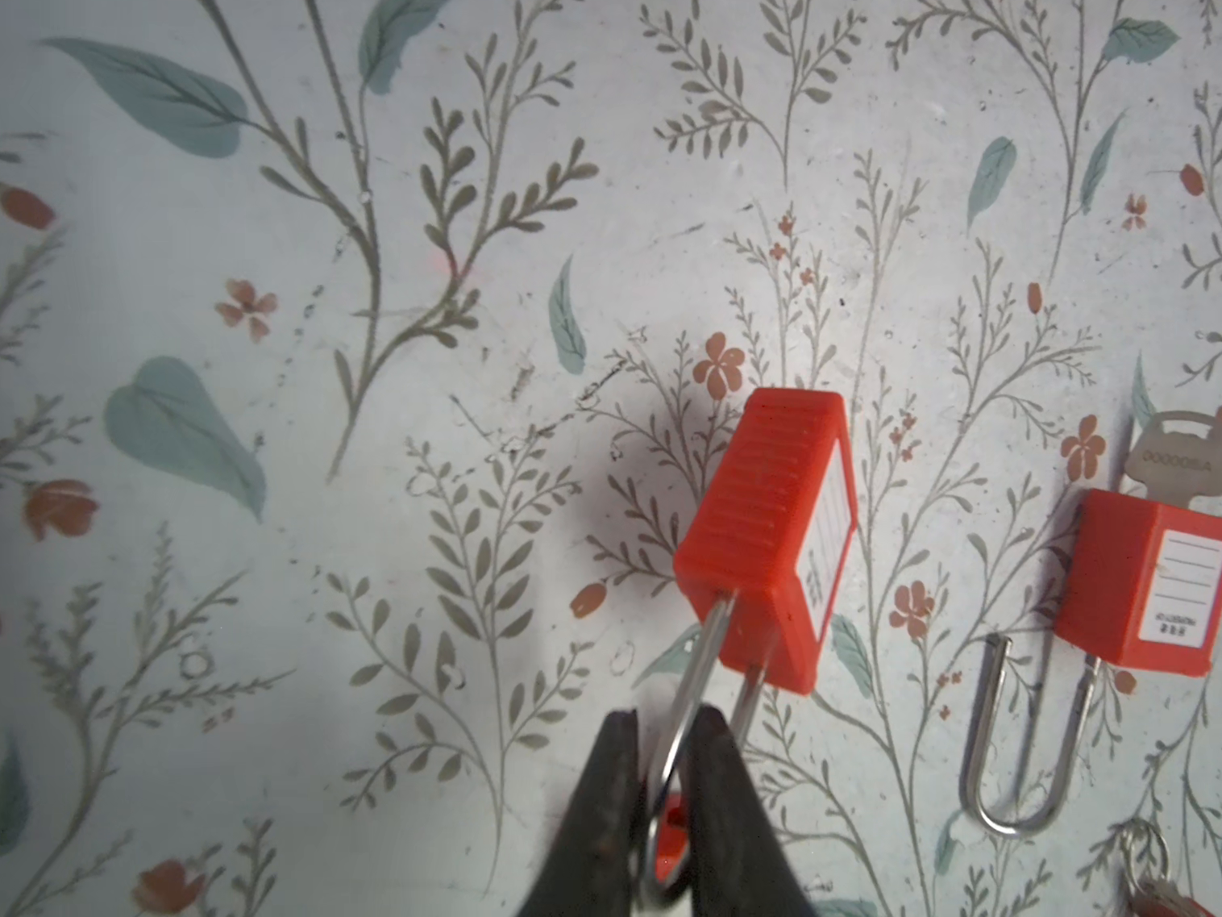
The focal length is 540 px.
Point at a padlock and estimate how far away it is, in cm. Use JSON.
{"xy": [1153, 559], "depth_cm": 15.2}
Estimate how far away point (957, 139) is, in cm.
14.8
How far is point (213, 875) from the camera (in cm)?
11.7
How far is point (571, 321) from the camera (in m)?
0.126
